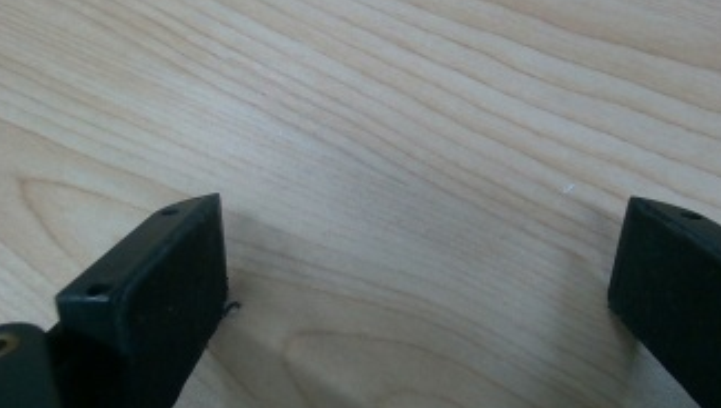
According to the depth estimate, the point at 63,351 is 6.2 centimetres from the camera.
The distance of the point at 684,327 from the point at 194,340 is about 7.8 centimetres.
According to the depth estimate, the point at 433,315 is 10.2 centimetres from the camera.
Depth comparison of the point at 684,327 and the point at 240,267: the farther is the point at 240,267.
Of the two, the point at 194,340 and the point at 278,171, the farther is the point at 278,171.
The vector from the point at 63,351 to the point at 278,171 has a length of 6.5 centimetres.
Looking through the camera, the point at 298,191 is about 11.6 centimetres away.
